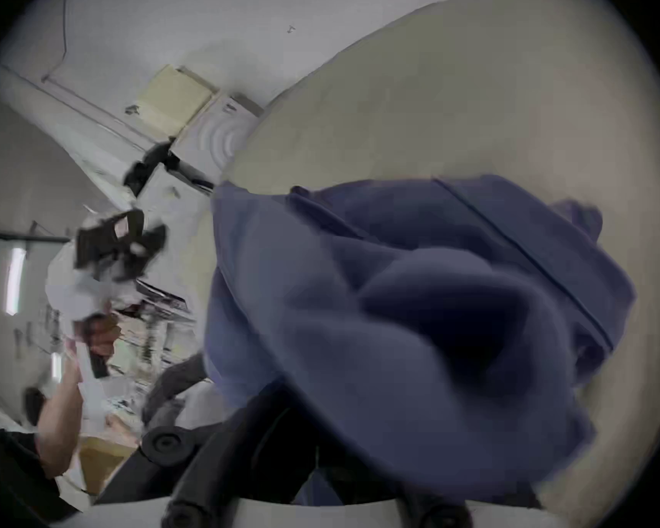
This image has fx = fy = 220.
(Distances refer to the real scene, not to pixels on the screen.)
The distance from the spot at pixel x=226, y=128 to the spot at pixel x=242, y=115 is 151 mm.
The depth of the spot at pixel x=244, y=109 is 1090 mm.
The estimated distance from the spot at pixel x=193, y=209 to the spot at pixel x=264, y=83 is 918 mm.
